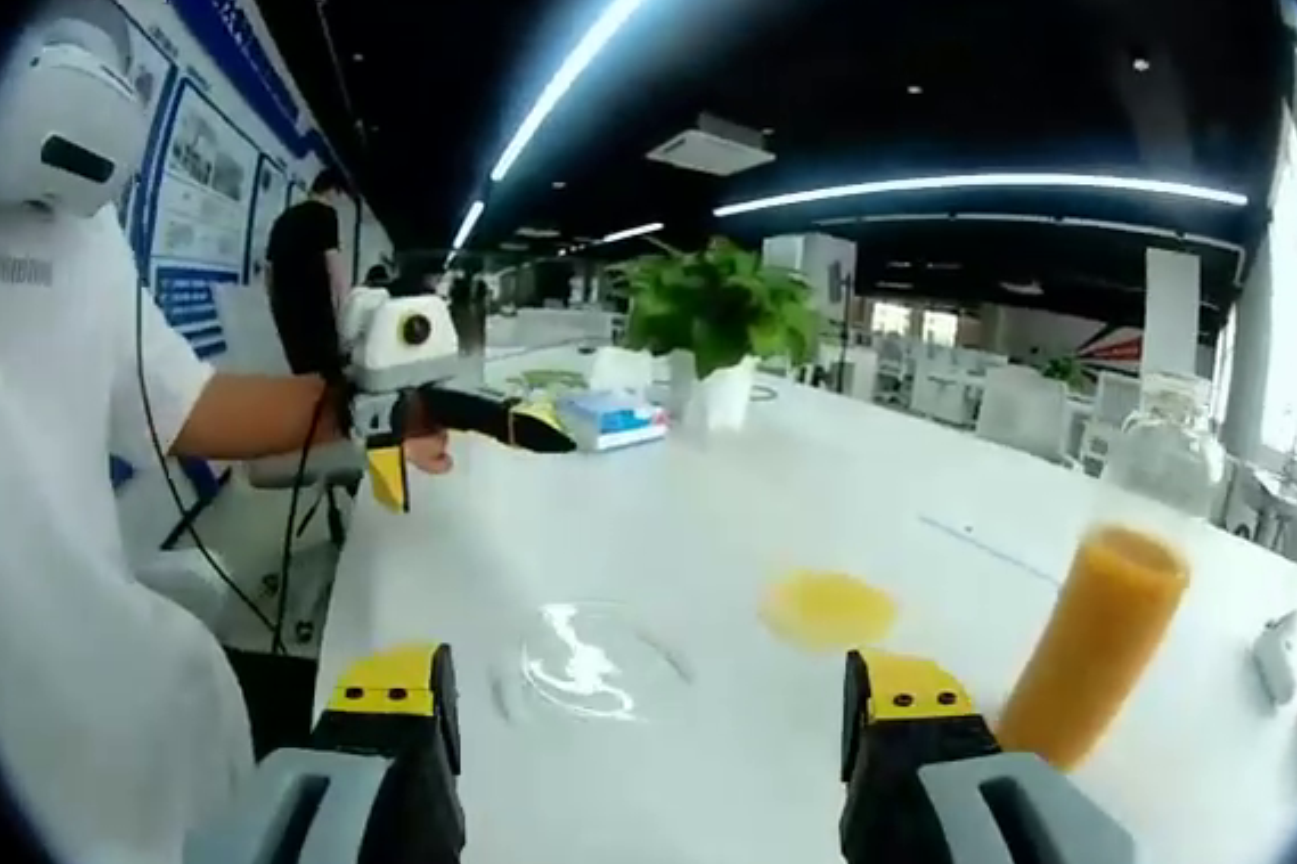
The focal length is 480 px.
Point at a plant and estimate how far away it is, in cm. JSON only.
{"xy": [716, 304], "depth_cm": 69.9}
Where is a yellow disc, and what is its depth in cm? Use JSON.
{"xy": [821, 612], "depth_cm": 31.2}
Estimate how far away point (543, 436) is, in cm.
30.6
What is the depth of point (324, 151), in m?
2.996
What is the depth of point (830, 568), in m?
0.373
